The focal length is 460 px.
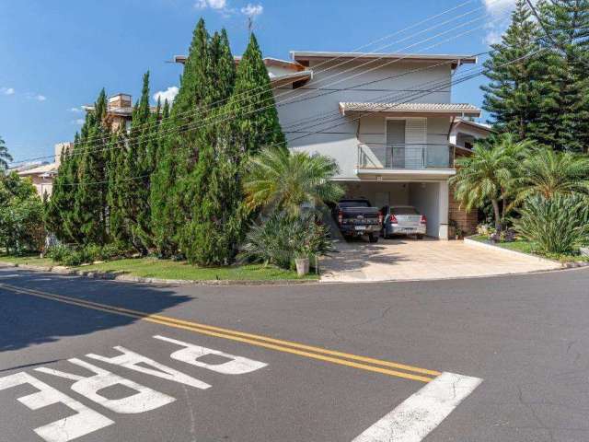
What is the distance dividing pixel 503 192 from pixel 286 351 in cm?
1697

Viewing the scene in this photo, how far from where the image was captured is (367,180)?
23.3 m

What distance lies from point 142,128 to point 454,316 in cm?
1697

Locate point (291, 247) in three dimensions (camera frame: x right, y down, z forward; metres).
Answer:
(-0.10, 0.83, 14.48)

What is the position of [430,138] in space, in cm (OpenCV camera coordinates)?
(701, -425, 2369)

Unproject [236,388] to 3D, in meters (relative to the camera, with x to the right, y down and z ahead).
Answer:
(-0.62, 1.77, 4.87)

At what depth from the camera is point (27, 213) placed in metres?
26.9

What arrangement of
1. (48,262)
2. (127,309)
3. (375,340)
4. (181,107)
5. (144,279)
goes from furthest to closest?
(48,262) > (181,107) > (144,279) > (127,309) > (375,340)

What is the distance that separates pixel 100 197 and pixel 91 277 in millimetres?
6886

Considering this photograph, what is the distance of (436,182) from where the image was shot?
23484 millimetres

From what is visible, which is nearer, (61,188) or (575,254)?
(575,254)

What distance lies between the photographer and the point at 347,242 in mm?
21219

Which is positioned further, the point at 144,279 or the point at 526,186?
the point at 526,186

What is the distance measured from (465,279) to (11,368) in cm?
1056

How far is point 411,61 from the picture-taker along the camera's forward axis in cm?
2334

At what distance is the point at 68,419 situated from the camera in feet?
13.8

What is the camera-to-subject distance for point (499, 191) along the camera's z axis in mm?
20938

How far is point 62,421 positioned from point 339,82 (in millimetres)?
21827

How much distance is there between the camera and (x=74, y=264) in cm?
2028

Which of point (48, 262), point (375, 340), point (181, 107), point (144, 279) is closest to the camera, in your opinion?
point (375, 340)

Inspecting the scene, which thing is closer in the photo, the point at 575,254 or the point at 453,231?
the point at 575,254

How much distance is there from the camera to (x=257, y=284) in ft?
42.2

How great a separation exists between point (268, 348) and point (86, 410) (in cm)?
249
